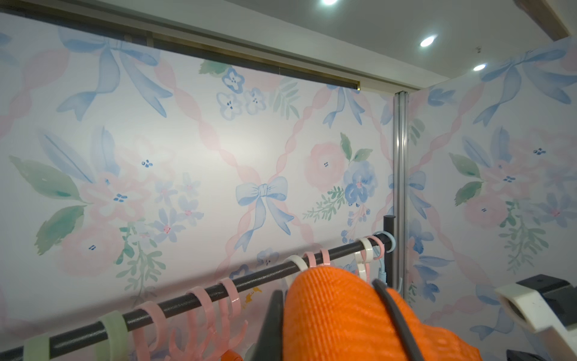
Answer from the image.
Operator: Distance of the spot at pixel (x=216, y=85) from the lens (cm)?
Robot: 44.9 centimeters
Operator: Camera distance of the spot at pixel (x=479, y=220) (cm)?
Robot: 55.6 centimeters
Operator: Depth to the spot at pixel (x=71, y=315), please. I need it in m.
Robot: 0.344 meters
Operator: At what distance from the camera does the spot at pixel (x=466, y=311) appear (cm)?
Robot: 59.8 centimeters
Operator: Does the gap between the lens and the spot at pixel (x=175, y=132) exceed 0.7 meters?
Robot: no
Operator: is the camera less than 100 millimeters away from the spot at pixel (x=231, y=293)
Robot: no
